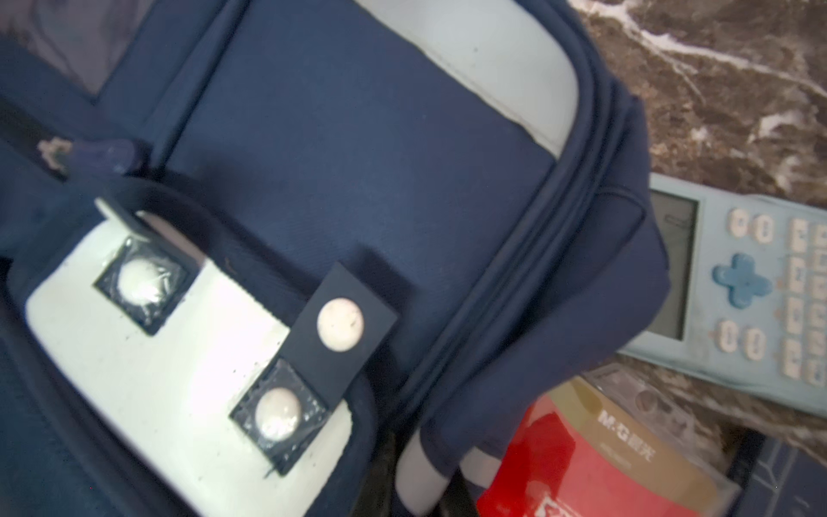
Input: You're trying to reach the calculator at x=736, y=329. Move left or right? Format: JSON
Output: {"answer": "right"}
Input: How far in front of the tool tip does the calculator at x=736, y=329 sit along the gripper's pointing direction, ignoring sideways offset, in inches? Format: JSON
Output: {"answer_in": 1.5}
